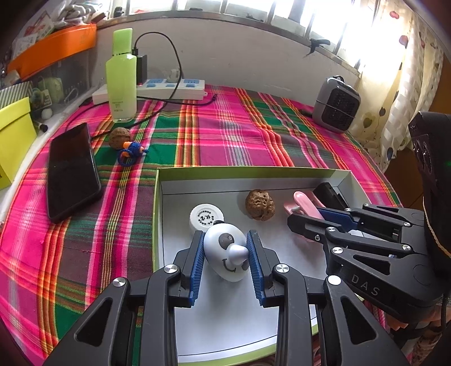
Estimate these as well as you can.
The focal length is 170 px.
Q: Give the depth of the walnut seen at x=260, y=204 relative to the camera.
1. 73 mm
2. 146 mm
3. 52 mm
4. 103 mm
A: 2
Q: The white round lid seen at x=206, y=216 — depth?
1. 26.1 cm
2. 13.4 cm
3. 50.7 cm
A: 2
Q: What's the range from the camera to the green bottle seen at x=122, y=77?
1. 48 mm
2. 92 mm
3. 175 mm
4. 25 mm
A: 3
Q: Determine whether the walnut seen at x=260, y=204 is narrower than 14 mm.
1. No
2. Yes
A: 1
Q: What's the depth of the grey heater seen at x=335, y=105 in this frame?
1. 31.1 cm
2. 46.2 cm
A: 1
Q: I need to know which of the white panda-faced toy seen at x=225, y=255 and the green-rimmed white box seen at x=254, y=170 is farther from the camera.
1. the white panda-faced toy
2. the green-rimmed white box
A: 2
